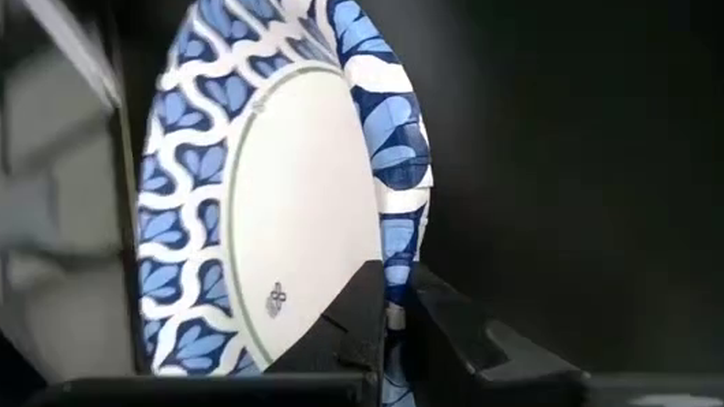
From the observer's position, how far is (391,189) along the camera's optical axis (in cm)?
9.4

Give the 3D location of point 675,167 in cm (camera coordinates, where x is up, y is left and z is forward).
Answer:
(1.9, -16.1, 22.8)

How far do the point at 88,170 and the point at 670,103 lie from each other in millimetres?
466

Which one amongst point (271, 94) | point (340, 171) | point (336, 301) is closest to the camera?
point (336, 301)

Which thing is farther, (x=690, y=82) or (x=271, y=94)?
(x=690, y=82)

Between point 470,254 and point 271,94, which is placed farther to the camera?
point 470,254

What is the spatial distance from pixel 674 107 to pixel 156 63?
15.67 inches

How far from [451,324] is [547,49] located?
0.791 ft

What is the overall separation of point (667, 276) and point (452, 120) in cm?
14.3

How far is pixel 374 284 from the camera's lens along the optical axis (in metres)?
0.089

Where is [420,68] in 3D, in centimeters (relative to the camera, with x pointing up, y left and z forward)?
(8.9, -3.8, 29.6)

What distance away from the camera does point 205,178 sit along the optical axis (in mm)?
193

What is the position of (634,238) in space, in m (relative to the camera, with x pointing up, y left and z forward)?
(-0.018, -0.141, 0.229)

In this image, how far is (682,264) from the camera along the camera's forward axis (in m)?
0.219

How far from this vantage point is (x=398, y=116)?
9.2cm

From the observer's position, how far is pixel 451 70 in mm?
287

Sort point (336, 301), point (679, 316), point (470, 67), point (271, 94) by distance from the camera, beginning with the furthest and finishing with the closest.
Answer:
1. point (470, 67)
2. point (679, 316)
3. point (271, 94)
4. point (336, 301)

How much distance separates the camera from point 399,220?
0.310 feet

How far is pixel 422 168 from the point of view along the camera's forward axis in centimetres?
9.4

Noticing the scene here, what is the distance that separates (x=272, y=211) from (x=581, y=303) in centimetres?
16.8

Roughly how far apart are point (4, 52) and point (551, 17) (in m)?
0.593

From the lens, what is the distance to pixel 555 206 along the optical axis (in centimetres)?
24.7

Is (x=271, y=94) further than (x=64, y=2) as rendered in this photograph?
No
